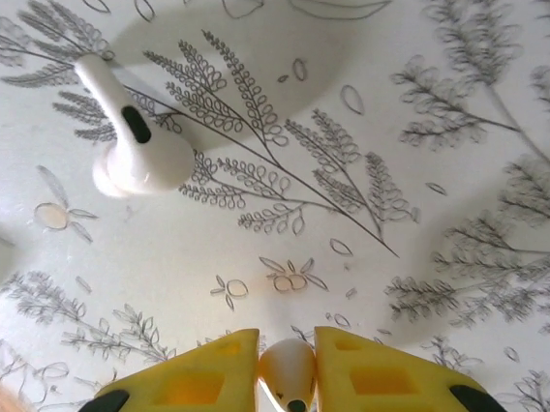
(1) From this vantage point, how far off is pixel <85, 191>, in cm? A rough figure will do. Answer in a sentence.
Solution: The z-distance from the camera to pixel <85, 191> is 10 centimetres.
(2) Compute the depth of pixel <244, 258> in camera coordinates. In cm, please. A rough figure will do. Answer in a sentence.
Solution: In this image, the depth of pixel <244, 258> is roughly 10 centimetres.
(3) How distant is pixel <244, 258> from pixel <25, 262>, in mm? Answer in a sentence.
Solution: A string stretched from pixel <25, 262> to pixel <244, 258> would measure 62 millimetres.
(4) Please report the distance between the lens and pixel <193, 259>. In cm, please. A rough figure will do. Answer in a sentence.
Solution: Along the camera's viewing axis, pixel <193, 259> is 10 centimetres out.
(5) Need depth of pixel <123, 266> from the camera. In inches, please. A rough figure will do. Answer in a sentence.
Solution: Pixel <123, 266> sits 4 inches from the camera.
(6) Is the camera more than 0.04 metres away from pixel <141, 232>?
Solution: Yep
